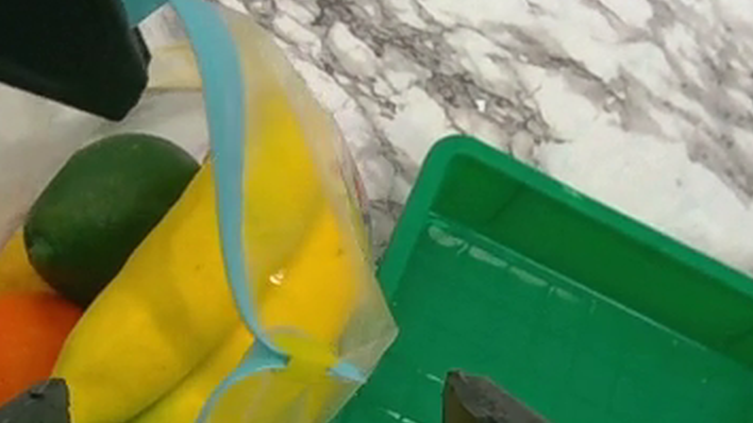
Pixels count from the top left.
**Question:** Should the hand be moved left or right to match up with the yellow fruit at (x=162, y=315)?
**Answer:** Left.

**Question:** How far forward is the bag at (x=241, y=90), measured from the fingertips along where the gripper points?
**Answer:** About 57 millimeters.

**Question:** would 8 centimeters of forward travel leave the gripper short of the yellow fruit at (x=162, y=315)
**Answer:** No.

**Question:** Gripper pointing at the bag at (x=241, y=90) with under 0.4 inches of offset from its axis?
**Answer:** No.

